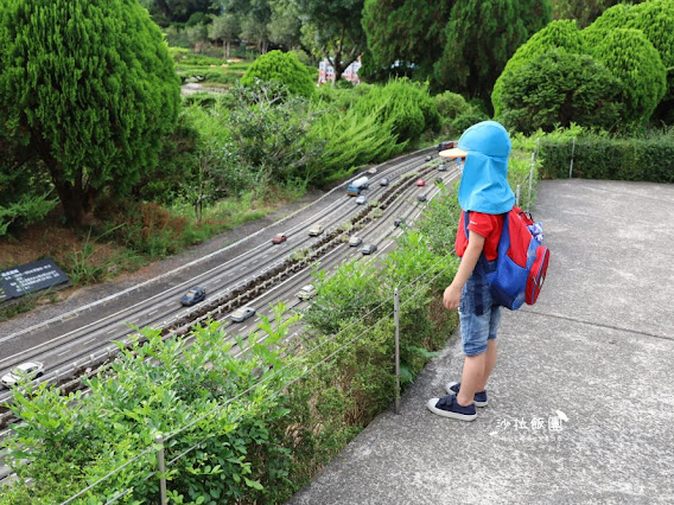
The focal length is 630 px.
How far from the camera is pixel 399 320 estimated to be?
4.29 m

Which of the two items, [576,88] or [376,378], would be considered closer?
[376,378]

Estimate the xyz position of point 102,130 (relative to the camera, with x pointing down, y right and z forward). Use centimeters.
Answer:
(-186, -359, 956)

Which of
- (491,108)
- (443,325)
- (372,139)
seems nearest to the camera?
(443,325)

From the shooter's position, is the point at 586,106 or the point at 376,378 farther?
the point at 586,106

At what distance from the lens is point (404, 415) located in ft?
13.7

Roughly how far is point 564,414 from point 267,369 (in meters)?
2.18

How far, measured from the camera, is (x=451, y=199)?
6.92m

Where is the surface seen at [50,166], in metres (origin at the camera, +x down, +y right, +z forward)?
(-1.36, -4.53, 9.83)

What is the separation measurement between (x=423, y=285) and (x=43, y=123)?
6.97m

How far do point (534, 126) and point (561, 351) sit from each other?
13612 mm

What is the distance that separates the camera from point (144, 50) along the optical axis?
1020 centimetres

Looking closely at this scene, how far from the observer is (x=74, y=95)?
9182mm

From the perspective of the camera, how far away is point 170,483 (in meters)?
2.65

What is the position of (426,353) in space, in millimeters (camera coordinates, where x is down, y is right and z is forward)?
(729, 643, 4525)

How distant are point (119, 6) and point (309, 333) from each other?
25.5ft

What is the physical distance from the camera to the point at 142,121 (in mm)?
9987

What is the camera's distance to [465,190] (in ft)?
12.0

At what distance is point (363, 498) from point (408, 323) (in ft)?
4.50

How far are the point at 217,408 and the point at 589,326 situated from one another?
407 centimetres

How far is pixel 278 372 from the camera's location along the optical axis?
3163mm

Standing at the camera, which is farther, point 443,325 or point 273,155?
point 273,155

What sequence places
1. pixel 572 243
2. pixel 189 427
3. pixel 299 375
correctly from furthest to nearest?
1. pixel 572 243
2. pixel 299 375
3. pixel 189 427
